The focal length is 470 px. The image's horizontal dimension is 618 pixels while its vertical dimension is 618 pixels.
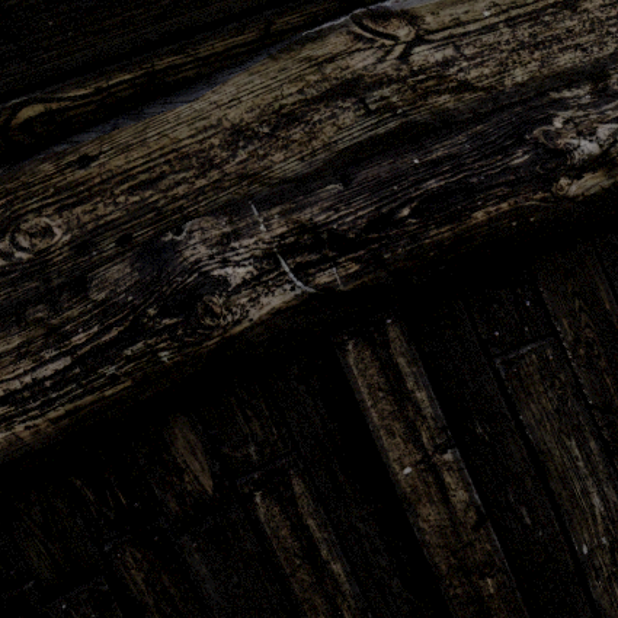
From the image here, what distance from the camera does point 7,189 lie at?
1284mm

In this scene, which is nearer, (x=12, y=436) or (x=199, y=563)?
(x=12, y=436)

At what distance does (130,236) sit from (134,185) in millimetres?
150

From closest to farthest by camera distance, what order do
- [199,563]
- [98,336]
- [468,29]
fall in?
[98,336]
[468,29]
[199,563]

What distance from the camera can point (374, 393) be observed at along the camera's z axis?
148 cm

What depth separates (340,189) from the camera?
4.42ft

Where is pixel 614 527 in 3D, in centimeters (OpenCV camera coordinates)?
(106, 75, 175)

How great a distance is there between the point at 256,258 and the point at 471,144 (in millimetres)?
732

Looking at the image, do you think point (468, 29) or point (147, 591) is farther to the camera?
point (147, 591)

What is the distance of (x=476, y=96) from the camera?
1.41m

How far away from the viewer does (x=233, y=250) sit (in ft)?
4.25

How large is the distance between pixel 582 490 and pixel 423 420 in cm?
67

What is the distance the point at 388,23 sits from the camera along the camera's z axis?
136 cm

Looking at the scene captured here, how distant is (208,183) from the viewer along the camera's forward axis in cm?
133

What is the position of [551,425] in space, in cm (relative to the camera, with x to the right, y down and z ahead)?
(82, 39, 166)

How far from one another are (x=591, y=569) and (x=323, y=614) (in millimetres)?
963

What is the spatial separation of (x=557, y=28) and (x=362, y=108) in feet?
2.25

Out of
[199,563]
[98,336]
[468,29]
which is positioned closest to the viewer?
[98,336]

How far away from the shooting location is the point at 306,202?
4.38ft

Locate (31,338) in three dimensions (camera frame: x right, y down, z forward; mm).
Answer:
(-791, 78, 1300)

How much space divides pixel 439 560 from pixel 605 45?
1734 millimetres

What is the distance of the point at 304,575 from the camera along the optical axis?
1634 millimetres
